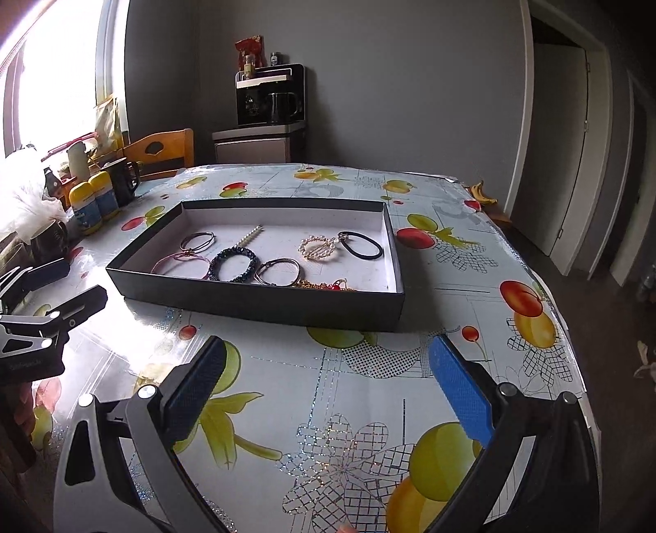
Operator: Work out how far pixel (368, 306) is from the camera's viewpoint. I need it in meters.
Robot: 0.176 m.
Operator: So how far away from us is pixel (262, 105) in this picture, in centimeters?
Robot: Pixel (262, 105) sits about 116.3 cm away.
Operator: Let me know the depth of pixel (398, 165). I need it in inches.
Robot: 52.0 in from the camera.
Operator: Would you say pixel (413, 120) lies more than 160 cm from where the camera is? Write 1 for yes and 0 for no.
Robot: 0
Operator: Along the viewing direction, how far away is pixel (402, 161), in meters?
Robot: Looks like 1.302 m.
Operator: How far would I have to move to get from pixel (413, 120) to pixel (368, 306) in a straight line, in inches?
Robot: Around 53.5 in, point to point.
